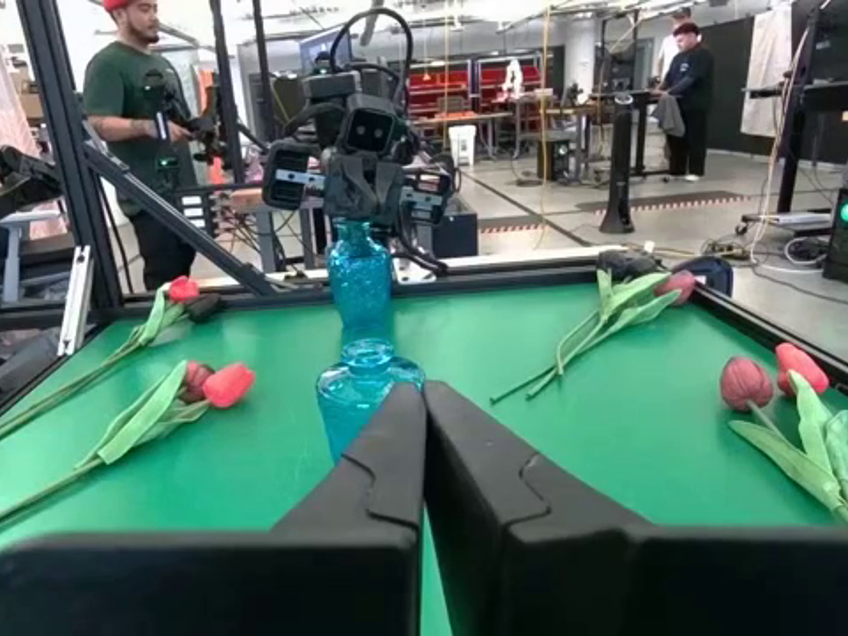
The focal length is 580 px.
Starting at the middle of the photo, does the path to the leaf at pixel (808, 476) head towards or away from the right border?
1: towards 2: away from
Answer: 1
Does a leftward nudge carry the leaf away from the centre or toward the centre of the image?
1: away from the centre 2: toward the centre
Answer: 2
